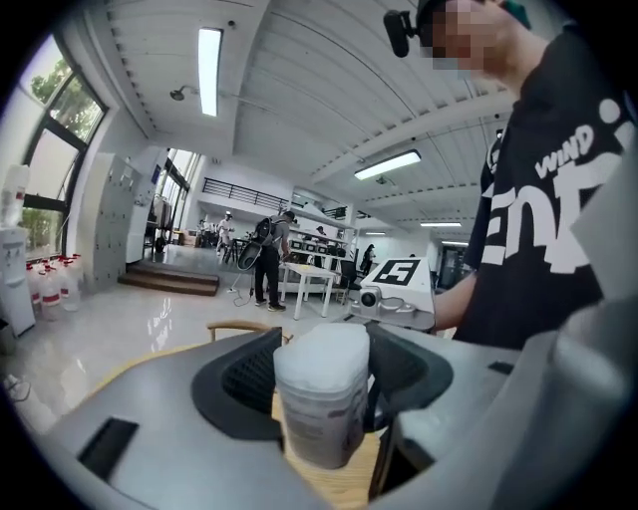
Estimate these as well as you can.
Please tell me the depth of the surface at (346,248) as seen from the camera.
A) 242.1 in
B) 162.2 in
B

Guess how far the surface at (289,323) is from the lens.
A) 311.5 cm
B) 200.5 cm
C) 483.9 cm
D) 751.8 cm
B

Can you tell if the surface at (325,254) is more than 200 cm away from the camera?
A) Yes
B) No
A

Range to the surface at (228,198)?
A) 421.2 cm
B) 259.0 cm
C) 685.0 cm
A

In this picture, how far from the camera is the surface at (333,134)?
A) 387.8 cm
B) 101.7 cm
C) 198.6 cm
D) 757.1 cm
C

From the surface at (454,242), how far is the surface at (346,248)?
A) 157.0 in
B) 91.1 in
A

